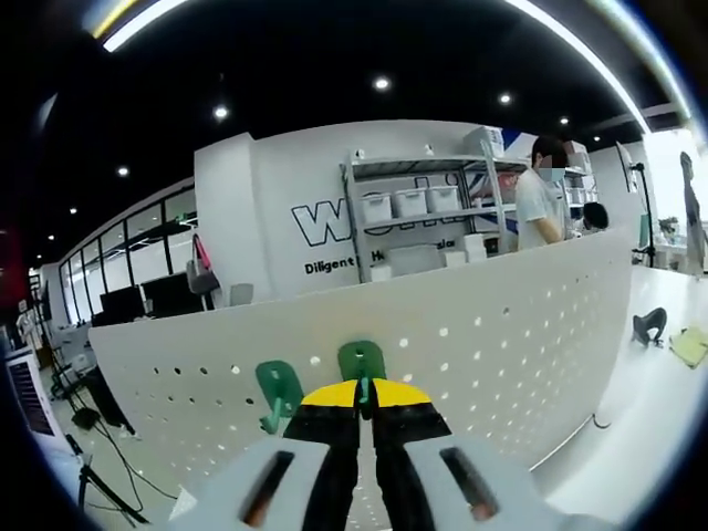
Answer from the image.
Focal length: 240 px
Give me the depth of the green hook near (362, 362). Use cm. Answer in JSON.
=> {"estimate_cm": 12.2}
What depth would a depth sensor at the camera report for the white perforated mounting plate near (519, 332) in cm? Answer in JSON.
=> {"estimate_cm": 14.2}
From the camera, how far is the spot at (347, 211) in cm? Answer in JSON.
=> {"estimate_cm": 249.4}
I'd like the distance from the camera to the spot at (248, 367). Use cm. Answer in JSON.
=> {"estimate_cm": 12.0}
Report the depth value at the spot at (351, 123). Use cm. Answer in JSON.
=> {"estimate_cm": 240.0}
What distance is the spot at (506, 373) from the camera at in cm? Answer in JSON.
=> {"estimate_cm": 14.5}
